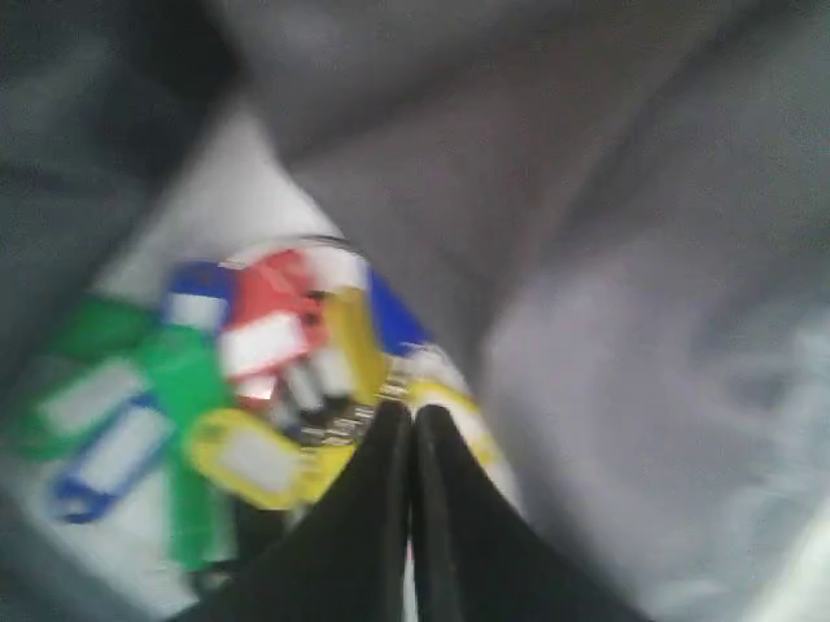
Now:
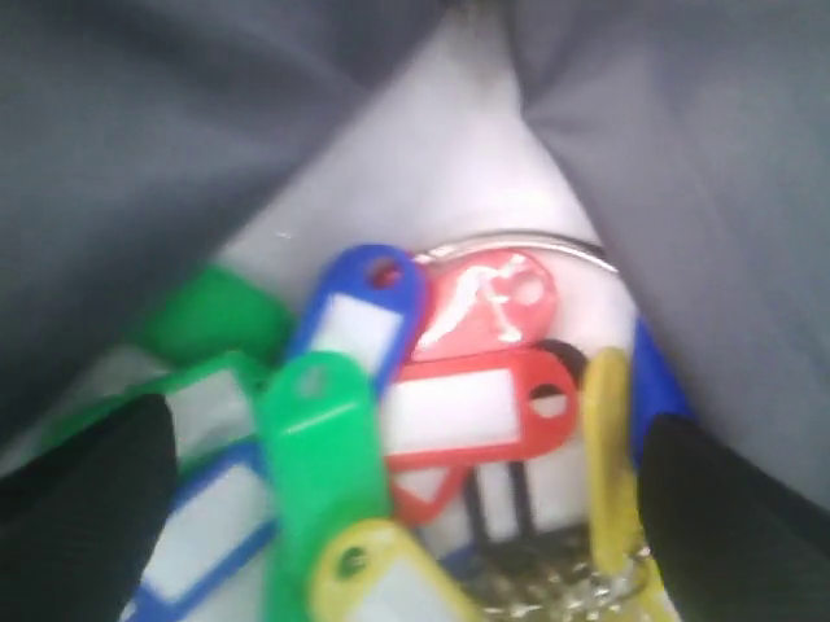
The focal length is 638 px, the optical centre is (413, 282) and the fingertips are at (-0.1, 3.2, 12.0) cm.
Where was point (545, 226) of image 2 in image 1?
[308, 231]
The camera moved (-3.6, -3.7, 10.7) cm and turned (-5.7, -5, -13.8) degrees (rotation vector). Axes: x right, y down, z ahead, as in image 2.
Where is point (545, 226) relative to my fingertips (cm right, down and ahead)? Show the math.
Same point in image 1: (308, 231)
Lens distortion: small
With the camera's turn undone = (308, 231) rotated by (5.7, 5, 13.8) degrees = (386, 151)
Parallax in x = 386 - 545 = -159 px
Pixels from centre = 386 - 413 = -27 px
Depth = (focal length · move right - pixels from centre · move ahead) / parallax = (638 · (-3.6) - (-27) · 10.7) / (-159) = (-2296.8 - (-288.9)) / (-159) = -2007.9 / (-159) = 12.6 cm
Right of the camera = (x - centre x) · depth / focal length = (545 - 413) · 12.6 / 638 = 2.6 cm
Down from the camera = (y - centre y) · depth / focal length = (226 - 282) · 12.6 / 638 = -1.1 cm
Offset = (right, down, depth) - fingertips = (2.6, -1.1, 12.6) - (-0.1, 3.2, 12.0) = (2.7, -4.3, 0.6) cm
Between the fingers? no
